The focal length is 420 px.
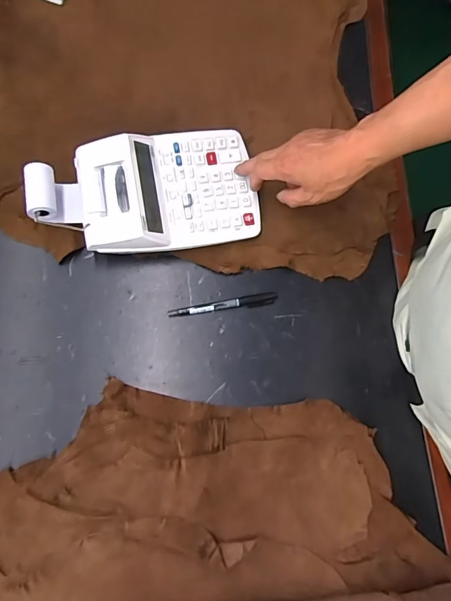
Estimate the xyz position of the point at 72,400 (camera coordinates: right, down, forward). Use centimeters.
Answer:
(-19.0, 12.3, 51.8)

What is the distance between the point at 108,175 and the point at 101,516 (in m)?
0.407

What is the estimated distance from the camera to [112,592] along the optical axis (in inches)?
18.00

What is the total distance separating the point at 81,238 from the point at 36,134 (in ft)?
0.562

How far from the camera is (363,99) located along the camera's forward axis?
63.1cm

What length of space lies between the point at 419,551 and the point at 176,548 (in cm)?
28.0

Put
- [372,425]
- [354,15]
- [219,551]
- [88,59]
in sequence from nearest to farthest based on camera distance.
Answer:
[219,551] → [372,425] → [88,59] → [354,15]

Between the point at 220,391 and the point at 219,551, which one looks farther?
the point at 220,391

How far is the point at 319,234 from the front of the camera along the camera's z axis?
568mm

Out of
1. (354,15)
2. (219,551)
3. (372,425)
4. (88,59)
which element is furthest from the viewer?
(354,15)

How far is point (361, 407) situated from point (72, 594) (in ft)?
1.284

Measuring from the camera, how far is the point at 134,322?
21.23 inches

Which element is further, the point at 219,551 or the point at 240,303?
the point at 240,303

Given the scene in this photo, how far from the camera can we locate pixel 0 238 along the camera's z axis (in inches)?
22.14

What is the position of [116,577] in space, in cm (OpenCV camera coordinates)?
(-12.1, 30.7, 46.2)

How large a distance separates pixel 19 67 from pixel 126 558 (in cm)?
67.7

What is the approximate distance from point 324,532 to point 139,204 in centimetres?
44.4

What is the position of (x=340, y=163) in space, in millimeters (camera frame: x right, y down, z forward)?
(122, -146, 451)

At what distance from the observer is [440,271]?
33.9 centimetres

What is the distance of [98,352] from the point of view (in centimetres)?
53.2

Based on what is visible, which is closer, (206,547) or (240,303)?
(206,547)

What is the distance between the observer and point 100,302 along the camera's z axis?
55.1cm

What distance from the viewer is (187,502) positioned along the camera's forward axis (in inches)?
18.58
